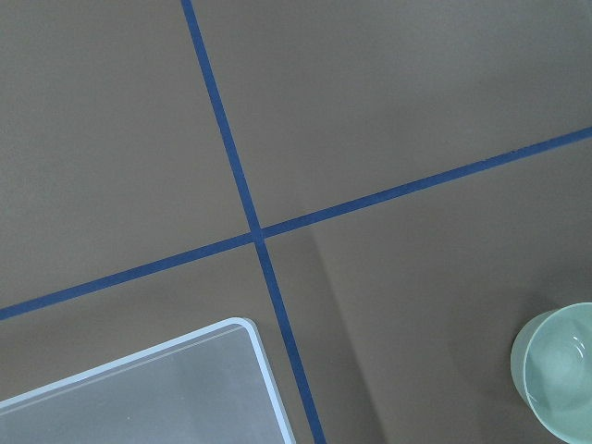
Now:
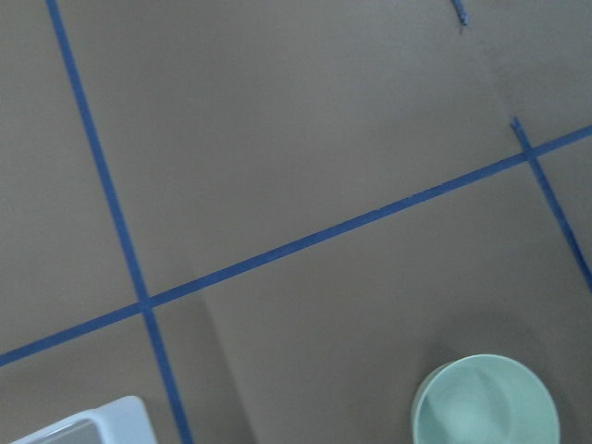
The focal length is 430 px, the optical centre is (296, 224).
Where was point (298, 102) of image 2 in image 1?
[409, 51]
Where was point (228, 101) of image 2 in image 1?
[341, 46]
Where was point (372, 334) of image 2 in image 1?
[473, 279]
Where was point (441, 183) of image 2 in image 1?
[547, 139]
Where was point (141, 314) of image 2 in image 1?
[253, 244]
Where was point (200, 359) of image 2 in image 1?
[307, 290]
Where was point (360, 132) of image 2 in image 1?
[469, 84]
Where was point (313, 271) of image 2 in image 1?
[418, 215]
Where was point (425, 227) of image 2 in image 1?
[528, 180]
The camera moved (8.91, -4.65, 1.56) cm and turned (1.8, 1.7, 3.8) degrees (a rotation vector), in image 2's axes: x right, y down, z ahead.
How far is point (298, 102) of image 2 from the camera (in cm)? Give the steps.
In image 1: (409, 51)
Lens distortion: small
Corrected for the turn = (409, 51) rotated by (-1.8, -1.7, -3.8) degrees = (383, 61)
Shift in x = 383 - 298 = 85 px
Pixels from centre = 383 - 296 = 87 px
Depth = (focal length * move right - pixels from centre * move ahead) / shift = (430 * 8.91 - 87 * 1.56) / 85 = (3831.3 - 135.72) / 85 = 3695.58 / 85 = 43.5 cm
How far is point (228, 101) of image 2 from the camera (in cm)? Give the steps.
In image 1: (341, 46)
Lens distortion: small
Corrected for the turn = (341, 46) rotated by (-1.8, -1.7, -3.8) degrees = (316, 60)
Shift in x = 316 - 228 = 88 px
Pixels from centre = 316 - 296 = 20 px
Depth = (focal length * move right - pixels from centre * move ahead) / shift = (430 * 8.91 - 20 * 1.56) / 88 = (3831.3 - 31.2) / 88 = 3800.1 / 88 = 43.2 cm
